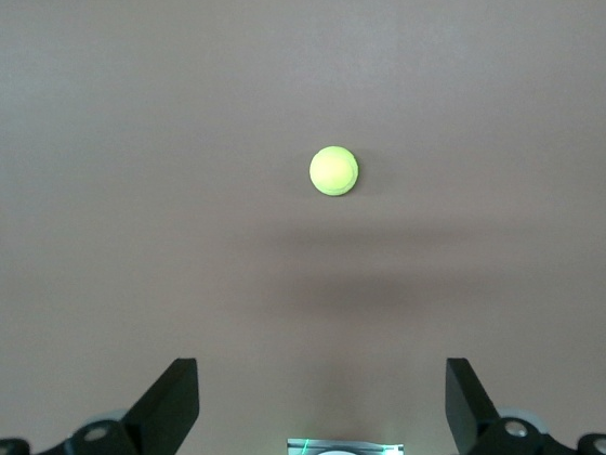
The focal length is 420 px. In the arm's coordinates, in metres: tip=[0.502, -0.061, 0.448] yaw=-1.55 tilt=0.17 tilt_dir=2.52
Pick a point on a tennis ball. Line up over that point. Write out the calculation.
Tennis ball: pixel (332, 166)
Going straight down, the gripper lands at: (374, 179)
Gap right in the image: about -0.052 m
Gap up in the image: about 0.025 m
Image right, in the arm's axes = (cos(yaw), sin(yaw)) = (cos(-1.55), sin(-1.55)) = (0.021, -1.000)
Image up, in the arm's axes = (-sin(yaw), cos(yaw)) = (1.000, 0.021)
Move = gap right * image right + gap up * image up = -0.052 * (0.021, -1.000) + 0.025 * (1.000, 0.021) = (0.024, 0.053) m
Target = tip + move = (0.502, -0.061) + (0.024, 0.053) = (0.526, -0.008) m
Length of the move = sqrt(0.024^2 + 0.053^2) = 0.058 m
Lined up before moving (within 0.02 m)? 0.058 >= 0.02, so no
